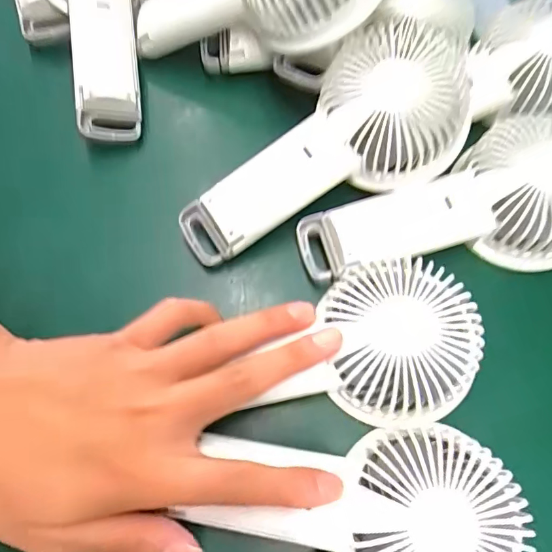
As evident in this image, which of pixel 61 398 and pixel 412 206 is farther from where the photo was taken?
pixel 412 206

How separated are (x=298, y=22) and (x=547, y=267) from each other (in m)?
0.20

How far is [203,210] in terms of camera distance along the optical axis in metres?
0.28

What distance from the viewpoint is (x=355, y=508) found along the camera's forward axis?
0.683ft

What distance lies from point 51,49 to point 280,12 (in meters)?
0.18

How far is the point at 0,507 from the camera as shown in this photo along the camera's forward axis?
18.4 centimetres

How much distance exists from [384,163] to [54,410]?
209mm

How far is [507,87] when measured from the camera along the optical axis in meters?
0.29

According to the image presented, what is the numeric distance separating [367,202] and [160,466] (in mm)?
178

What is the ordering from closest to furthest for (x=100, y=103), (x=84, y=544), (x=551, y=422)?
1. (x=84, y=544)
2. (x=551, y=422)
3. (x=100, y=103)

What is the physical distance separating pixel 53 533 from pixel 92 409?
0.162ft

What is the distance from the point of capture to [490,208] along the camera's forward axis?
0.856 feet

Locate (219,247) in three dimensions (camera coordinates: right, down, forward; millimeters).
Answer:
(-33, -17, 273)

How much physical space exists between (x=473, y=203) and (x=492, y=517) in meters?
0.16

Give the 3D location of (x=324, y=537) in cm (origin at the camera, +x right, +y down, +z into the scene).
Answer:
(2.2, 11.8, 21.2)

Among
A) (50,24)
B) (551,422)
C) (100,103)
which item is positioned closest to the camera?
(551,422)

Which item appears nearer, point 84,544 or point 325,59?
point 84,544

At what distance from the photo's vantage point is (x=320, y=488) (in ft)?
0.68

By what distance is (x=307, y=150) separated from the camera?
262 millimetres

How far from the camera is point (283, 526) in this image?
213 millimetres

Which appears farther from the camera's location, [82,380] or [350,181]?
[350,181]

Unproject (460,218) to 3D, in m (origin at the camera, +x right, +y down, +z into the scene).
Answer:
(0.103, -0.032, 0.263)

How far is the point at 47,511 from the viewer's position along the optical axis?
185 mm
